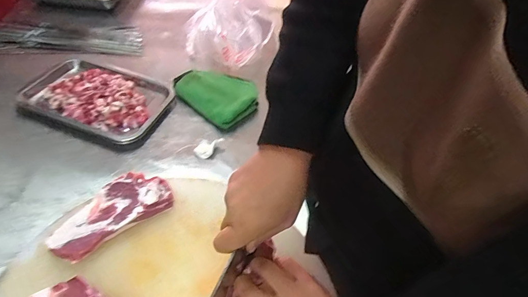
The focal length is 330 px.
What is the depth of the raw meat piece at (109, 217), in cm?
50.5
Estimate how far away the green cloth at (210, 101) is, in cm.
78.6
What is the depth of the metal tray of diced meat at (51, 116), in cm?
74.5
